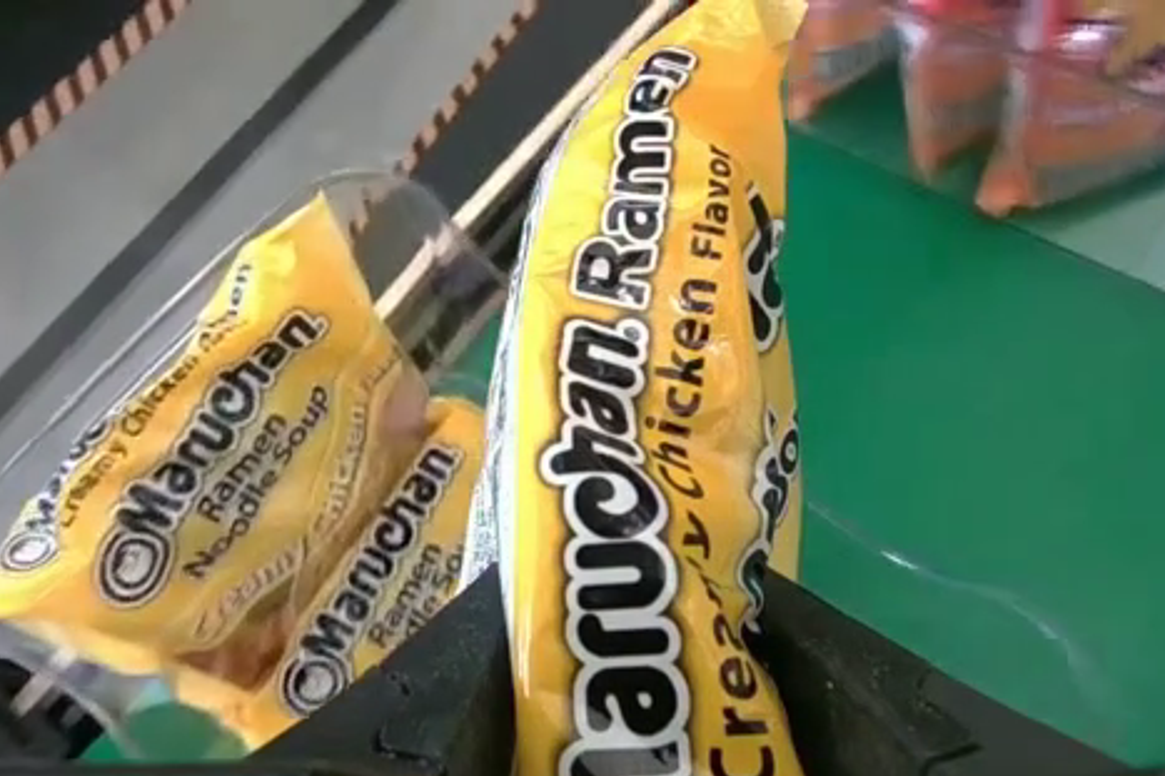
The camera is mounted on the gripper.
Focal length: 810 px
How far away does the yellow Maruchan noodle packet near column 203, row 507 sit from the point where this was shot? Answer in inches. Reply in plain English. The distance from the camera to the yellow Maruchan noodle packet near column 203, row 507 is 9.0in.
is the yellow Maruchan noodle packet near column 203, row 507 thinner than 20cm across Yes
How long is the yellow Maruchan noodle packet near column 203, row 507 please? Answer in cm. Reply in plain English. Measured along its longest side, the yellow Maruchan noodle packet near column 203, row 507 is about 13.4cm.
